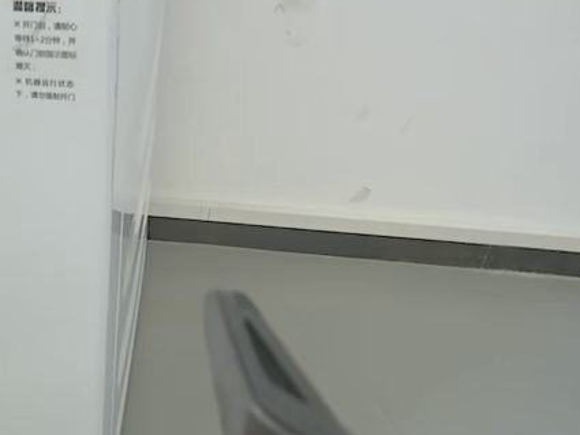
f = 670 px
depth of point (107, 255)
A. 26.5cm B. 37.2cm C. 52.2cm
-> B
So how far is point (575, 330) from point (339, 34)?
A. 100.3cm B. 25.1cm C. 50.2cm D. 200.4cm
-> C
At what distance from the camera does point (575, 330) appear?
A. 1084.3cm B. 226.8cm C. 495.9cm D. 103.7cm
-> D
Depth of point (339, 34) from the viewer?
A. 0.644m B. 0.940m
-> B
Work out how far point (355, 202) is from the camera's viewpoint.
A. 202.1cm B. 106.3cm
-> B
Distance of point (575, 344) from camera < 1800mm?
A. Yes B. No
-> A
